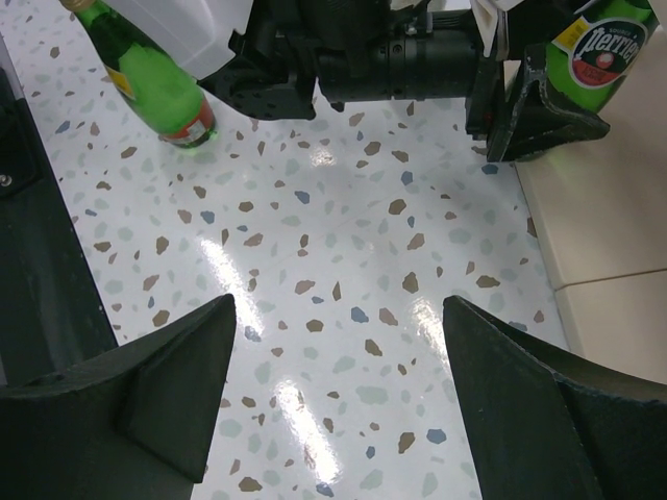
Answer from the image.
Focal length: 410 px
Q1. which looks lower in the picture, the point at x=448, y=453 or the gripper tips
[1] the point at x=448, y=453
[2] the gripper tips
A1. [1] the point at x=448, y=453

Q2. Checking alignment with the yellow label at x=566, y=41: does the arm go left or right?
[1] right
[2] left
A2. [1] right

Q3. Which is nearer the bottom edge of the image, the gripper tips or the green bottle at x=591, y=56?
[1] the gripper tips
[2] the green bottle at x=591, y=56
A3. [1] the gripper tips

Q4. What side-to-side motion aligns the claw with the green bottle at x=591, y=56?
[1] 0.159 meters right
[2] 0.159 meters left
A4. [1] 0.159 meters right

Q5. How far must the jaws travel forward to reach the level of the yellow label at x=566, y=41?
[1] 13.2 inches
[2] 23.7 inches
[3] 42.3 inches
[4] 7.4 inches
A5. [4] 7.4 inches

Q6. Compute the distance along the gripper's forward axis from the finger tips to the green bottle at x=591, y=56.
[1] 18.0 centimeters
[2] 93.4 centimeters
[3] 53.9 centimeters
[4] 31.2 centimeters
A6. [1] 18.0 centimeters

